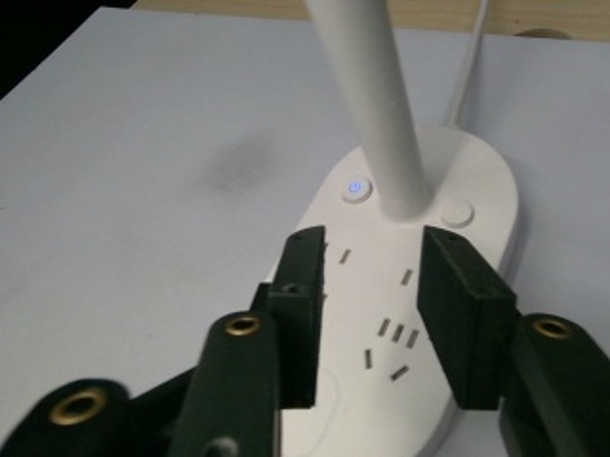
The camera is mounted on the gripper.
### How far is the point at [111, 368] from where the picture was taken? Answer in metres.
roughly 0.249 metres

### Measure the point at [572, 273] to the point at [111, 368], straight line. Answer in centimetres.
roughly 25.2 centimetres

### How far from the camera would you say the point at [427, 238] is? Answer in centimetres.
roughly 10.0 centimetres

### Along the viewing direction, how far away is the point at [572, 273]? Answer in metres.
roughly 0.178 metres

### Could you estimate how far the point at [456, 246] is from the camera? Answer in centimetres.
roughly 9.0 centimetres

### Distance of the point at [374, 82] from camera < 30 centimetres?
yep

